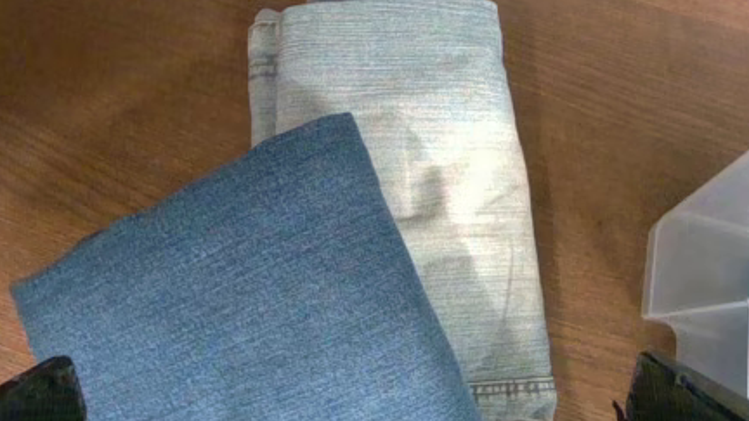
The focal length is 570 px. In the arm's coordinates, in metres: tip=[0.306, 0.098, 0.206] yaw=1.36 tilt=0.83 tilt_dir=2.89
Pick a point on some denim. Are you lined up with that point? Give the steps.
Denim: at (238, 314)
Spot straight below the gripper: (339, 399)
Error right in the picture ~ -0.043 m
Error up in the picture ~ 0.032 m
Picture right, in the arm's axes = (cos(yaw), sin(yaw)) = (cos(1.36), sin(1.36)) = (0.209, 0.978)
Picture up, in the arm's axes = (-sin(yaw), cos(yaw)) = (-0.978, 0.209)
Move = error right * picture right + error up * picture up = -0.043 * (0.209, 0.978) + 0.032 * (-0.978, 0.209) = (-0.040, -0.035) m
Goal = tip + move = (0.306, 0.098) + (-0.040, -0.035) = (0.266, 0.063) m
Length of the move = sqrt((-0.040)**2 + (-0.035)**2) = 0.053 m
Lined up (within 0.02 m)? 0.053 >= 0.02, so no
